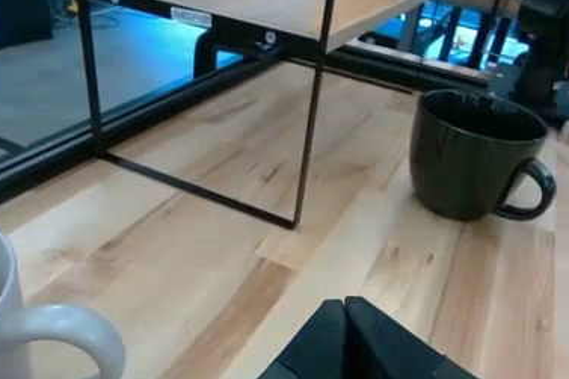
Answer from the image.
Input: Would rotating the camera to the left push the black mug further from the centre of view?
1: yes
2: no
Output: 1
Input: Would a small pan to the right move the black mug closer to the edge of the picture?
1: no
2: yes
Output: 1
